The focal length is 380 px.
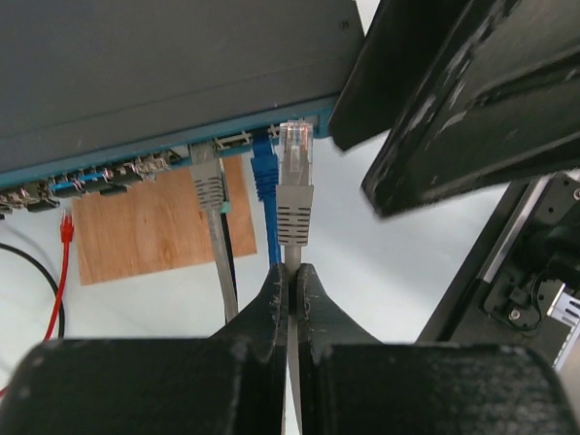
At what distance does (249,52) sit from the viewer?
6.79 inches

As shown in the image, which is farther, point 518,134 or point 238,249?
point 238,249

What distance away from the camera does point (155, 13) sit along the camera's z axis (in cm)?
17.8

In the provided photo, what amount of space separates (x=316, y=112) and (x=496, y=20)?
0.316ft

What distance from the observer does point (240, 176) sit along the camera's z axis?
1.574 feet

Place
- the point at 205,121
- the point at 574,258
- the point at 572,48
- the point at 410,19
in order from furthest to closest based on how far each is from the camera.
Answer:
the point at 574,258 > the point at 205,121 > the point at 410,19 > the point at 572,48

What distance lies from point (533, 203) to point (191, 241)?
1.406ft

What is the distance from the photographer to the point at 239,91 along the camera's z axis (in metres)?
0.171

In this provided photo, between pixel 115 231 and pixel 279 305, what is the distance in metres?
0.434

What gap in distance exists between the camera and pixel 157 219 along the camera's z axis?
476mm

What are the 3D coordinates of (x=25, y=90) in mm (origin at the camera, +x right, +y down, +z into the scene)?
(-122, -58, 178)

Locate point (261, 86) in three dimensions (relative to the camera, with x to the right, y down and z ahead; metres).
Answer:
(-0.012, -0.058, 0.170)

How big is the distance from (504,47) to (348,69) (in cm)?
9.2

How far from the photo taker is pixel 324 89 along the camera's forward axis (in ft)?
0.552

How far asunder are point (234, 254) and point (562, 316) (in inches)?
15.86

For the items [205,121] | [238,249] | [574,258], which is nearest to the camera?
[205,121]

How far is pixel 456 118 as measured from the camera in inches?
3.55

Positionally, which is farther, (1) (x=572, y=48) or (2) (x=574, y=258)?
(2) (x=574, y=258)

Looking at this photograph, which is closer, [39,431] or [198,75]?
[39,431]

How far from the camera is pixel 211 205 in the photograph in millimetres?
181

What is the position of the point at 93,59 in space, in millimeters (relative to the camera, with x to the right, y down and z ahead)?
(-90, -73, 177)

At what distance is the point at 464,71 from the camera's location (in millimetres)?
86
